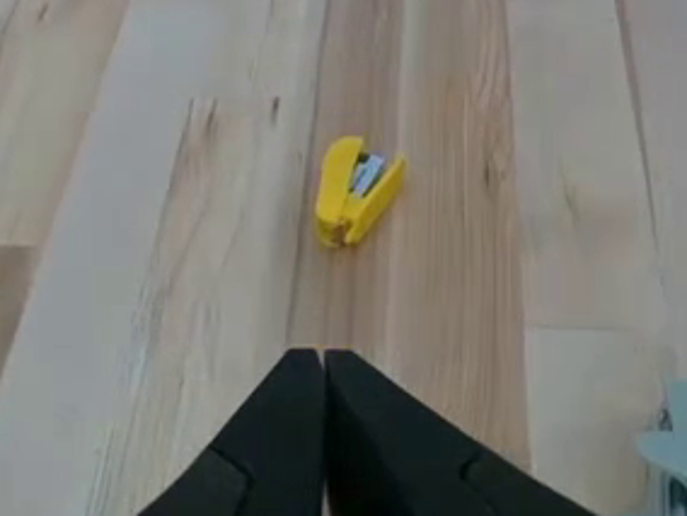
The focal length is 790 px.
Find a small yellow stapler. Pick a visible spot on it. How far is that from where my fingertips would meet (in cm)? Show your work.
Where the fingertips would meet: pixel (324, 382), depth ≈ 11.0 cm
Small yellow stapler: pixel (361, 178), depth ≈ 28.2 cm
Forward = object depth - fingertip depth = 28.2 - 11.0 = 17.2 cm
Right of the fingertips ≈ 2.9 cm
Down from the fingertips ≈ -4.3 cm
Total distance = √(forward² + right² + down²) = √(17.2² + 2.9² + (-4.3)²) = 18.0 cm
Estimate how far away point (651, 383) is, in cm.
23.7
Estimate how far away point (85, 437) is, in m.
0.257
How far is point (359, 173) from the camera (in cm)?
28.3
